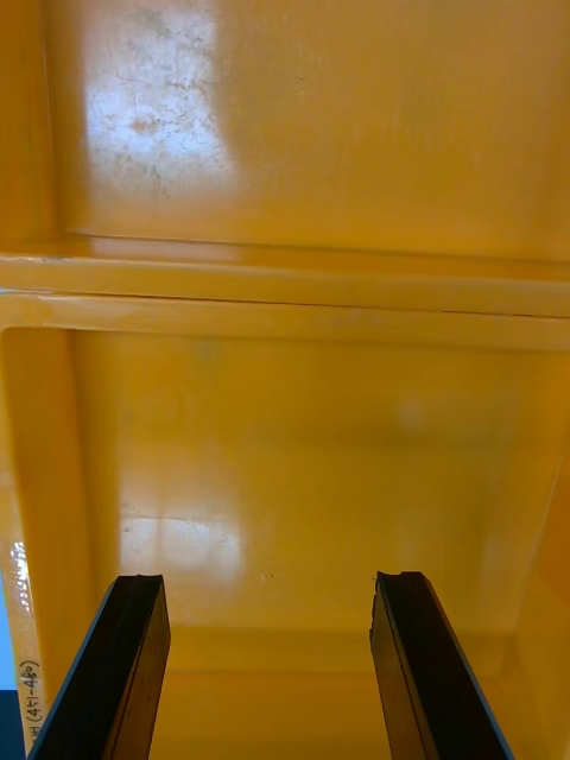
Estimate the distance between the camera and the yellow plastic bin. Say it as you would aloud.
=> Nineteen centimetres
